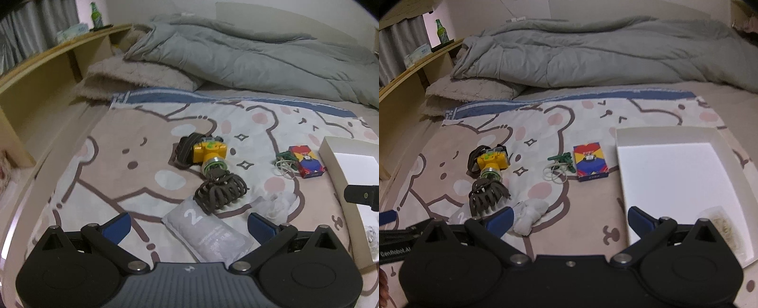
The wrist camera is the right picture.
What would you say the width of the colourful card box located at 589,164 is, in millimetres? 61 mm wide.
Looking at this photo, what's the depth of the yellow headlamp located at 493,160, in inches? Maybe 15 in.
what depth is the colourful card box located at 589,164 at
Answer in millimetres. Roughly 350 mm.
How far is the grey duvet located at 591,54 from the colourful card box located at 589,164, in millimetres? That's roughly 501 mm.
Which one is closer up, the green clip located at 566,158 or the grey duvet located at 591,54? It looks like the green clip is nearer.
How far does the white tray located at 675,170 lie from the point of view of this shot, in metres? Close to 0.32 m.
